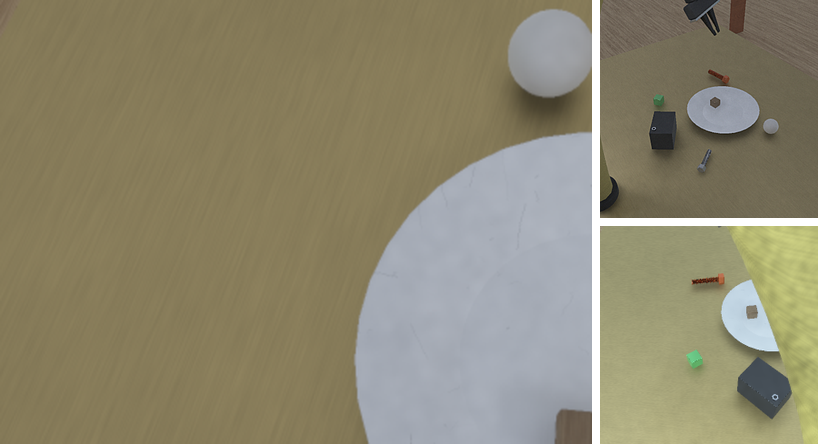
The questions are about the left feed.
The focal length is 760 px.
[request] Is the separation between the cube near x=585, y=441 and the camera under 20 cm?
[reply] No.
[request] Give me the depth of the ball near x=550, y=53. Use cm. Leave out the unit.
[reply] 36.1
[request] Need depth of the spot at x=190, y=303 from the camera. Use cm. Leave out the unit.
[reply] 39.6
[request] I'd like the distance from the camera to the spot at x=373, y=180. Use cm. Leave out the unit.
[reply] 39.9
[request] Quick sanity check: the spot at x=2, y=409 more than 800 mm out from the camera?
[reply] No.
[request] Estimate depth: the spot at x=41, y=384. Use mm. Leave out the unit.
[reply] 396
